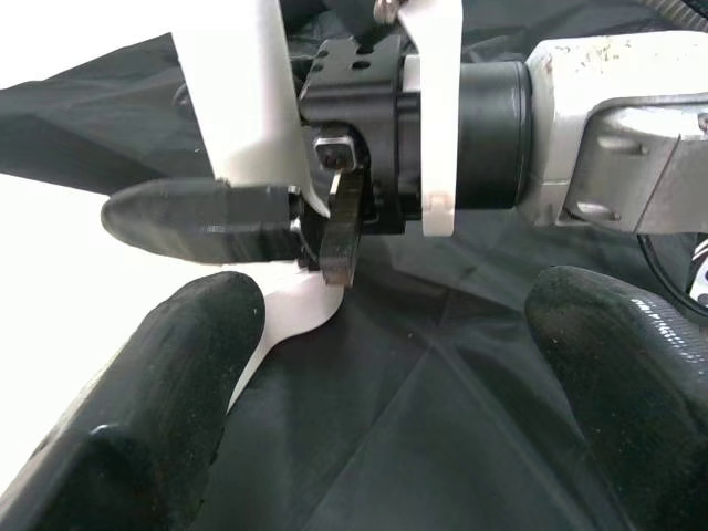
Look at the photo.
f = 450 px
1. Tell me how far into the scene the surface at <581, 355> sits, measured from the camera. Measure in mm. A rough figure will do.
Around 80 millimeters.
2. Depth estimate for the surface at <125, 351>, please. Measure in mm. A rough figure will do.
Around 68 millimeters.
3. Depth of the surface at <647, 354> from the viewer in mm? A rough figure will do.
Around 63 millimeters.
